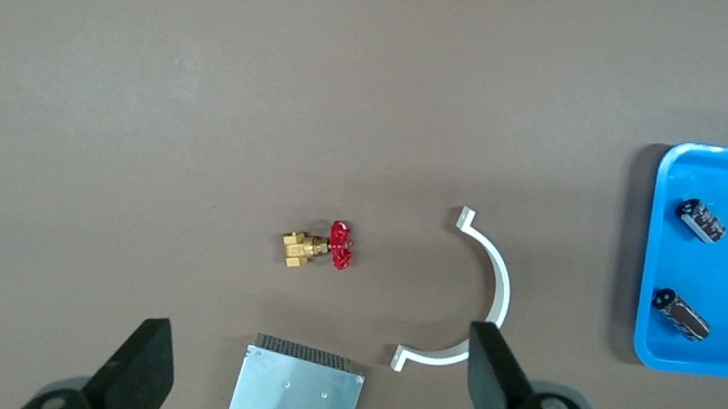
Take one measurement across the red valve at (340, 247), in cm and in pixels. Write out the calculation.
Real span: about 5.1 cm
Edges: (338, 220), (342, 268)
Span in pixels = sqrt((342 - 338)^2 + (268 - 220)^2) = 48 px
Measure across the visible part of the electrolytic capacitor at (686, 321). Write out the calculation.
Real span: about 7.0 cm
Edges: (657, 292), (703, 338)
Span in pixels = sqrt((703 - 657)^2 + (338 - 292)^2) = 65 px
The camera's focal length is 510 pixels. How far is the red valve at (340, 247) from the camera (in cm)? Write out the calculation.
Depth = focal length * real span / span in pixels = 510 * 5.1 / 48 = 54.2 cm
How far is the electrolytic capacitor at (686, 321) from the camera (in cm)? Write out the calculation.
Depth = focal length * real span / span in pixels = 510 * 7.0 / 65 = 54.9 cm
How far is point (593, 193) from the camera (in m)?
0.591
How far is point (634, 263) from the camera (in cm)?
59.8
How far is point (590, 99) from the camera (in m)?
0.588
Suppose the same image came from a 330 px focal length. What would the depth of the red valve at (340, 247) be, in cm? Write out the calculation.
Depth = focal length * real span / span in pixels = 330 * 5.1 / 48 = 35.1 cm
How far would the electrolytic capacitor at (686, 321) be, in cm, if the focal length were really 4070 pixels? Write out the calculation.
Depth = focal length * real span / span in pixels = 4070 * 7.0 / 65 = 438.3 cm
